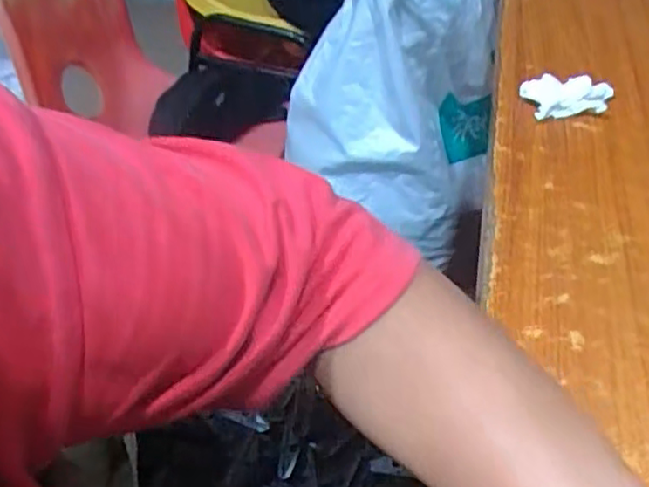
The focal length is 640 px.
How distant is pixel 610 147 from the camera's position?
1.693 ft

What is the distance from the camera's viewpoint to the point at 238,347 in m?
0.255

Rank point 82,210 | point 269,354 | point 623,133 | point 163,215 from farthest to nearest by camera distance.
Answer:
point 623,133, point 269,354, point 163,215, point 82,210

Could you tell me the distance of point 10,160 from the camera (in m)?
0.195

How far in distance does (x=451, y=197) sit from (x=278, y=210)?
60.0 centimetres

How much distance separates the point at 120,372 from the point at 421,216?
0.665 meters

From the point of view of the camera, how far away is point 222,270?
24.7 centimetres

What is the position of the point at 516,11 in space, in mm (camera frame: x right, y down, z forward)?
(207, -249, 691)

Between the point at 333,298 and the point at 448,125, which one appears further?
the point at 448,125

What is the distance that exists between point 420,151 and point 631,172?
12.88 inches

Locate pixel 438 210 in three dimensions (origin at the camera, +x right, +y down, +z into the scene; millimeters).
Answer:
(150, -43, 847)

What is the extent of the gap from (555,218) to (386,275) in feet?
0.726

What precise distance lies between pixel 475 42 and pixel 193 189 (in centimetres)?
58.3

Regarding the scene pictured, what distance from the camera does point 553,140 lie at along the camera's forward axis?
0.520 metres

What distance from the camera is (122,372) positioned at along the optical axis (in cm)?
23.0

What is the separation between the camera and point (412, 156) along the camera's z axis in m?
0.795

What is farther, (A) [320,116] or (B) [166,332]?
(A) [320,116]

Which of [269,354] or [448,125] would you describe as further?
[448,125]

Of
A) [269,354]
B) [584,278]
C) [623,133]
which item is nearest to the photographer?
[269,354]

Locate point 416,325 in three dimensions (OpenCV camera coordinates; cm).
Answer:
(3.8, 3.4, 26.4)

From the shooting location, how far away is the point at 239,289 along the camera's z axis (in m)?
0.250

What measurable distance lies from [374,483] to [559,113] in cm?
42.1

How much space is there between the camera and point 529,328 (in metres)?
0.373
